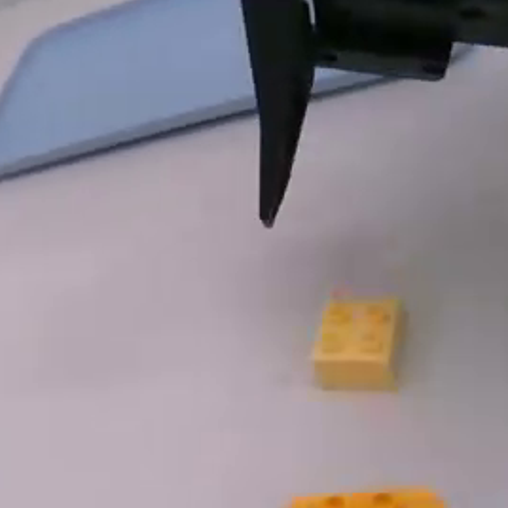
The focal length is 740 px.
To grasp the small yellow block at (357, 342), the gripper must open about 3.3cm.
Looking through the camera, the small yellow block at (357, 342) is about 30.5cm away.
